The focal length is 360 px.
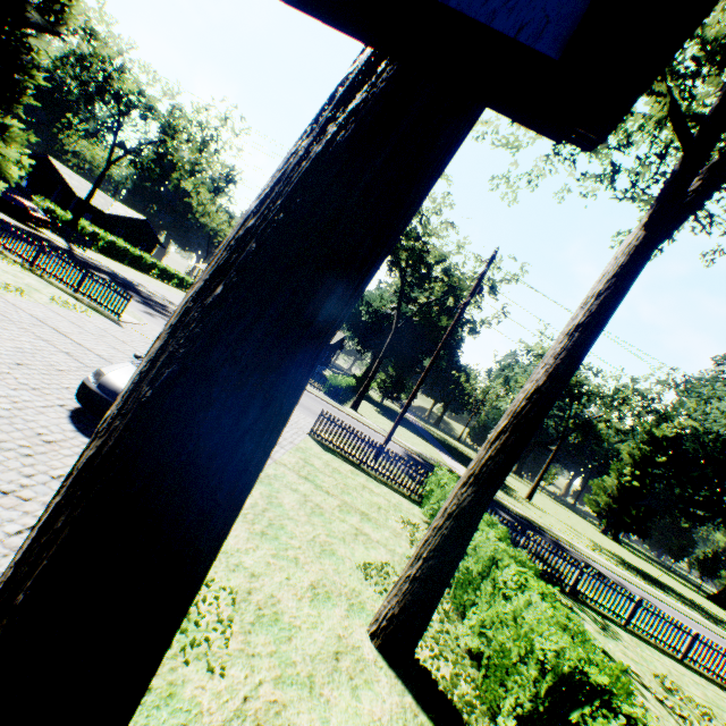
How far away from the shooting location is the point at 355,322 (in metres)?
59.6

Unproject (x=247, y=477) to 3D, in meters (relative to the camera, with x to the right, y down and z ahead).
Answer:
(-0.59, 0.58, 1.85)

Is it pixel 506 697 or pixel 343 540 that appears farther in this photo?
pixel 343 540

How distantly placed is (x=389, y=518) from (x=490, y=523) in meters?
3.10

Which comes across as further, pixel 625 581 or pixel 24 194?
pixel 24 194

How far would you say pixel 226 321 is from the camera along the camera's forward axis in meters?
1.63

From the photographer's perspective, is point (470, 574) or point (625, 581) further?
point (625, 581)

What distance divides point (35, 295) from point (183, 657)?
14702 mm

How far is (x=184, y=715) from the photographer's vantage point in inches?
134

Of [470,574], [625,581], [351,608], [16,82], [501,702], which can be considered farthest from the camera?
[625,581]

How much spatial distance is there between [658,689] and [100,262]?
43709 mm

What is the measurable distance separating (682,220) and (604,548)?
45807 mm

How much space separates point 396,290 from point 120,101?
39567mm

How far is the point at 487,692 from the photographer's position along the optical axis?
5.68 metres

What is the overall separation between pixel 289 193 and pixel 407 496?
15.1 meters

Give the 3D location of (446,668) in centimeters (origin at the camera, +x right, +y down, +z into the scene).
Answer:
(141, 516, 612)

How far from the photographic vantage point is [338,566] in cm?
726

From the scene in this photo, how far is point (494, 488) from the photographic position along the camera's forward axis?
5727 millimetres

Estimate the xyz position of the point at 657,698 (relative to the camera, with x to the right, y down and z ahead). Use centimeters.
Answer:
(791, 901, 976)

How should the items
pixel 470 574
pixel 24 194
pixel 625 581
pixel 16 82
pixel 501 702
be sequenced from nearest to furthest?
1. pixel 501 702
2. pixel 470 574
3. pixel 16 82
4. pixel 625 581
5. pixel 24 194

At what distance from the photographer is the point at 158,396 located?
161cm

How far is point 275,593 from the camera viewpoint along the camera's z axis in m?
5.57

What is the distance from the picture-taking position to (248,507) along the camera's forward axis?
24.6 ft
